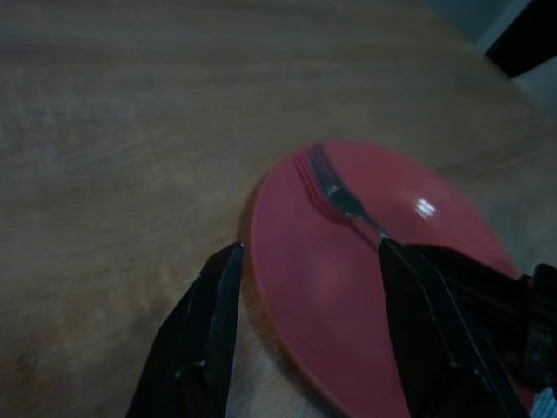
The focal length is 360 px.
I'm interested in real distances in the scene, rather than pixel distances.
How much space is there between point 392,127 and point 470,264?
17.5 centimetres

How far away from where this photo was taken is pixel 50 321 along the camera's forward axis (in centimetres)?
14.9

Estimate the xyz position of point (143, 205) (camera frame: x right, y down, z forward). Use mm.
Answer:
(-75, -2, 195)

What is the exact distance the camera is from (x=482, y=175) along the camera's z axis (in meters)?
0.34

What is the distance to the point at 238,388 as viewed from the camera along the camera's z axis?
162 mm

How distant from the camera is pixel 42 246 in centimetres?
16.5

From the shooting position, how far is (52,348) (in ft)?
0.47

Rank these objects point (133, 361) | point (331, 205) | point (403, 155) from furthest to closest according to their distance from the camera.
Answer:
point (403, 155), point (331, 205), point (133, 361)

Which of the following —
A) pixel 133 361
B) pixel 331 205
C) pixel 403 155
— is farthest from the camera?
pixel 403 155

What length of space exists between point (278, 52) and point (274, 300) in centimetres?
24.9

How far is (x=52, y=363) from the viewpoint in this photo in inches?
5.57

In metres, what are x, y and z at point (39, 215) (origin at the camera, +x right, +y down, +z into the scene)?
(-0.117, 0.003, 0.173)

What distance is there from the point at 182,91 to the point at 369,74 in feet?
0.70

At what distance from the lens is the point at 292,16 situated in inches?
15.22

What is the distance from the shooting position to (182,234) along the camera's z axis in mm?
194

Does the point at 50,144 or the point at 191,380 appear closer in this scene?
the point at 191,380

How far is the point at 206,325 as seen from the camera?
0.07m

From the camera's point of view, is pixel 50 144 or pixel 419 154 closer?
pixel 50 144

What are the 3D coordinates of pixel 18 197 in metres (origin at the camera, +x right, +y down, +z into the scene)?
(-0.128, -0.006, 0.174)

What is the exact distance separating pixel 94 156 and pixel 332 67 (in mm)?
249

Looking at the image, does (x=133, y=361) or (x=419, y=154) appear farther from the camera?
(x=419, y=154)

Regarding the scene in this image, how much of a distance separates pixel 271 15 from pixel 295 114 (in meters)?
0.15

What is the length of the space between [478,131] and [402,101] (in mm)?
100
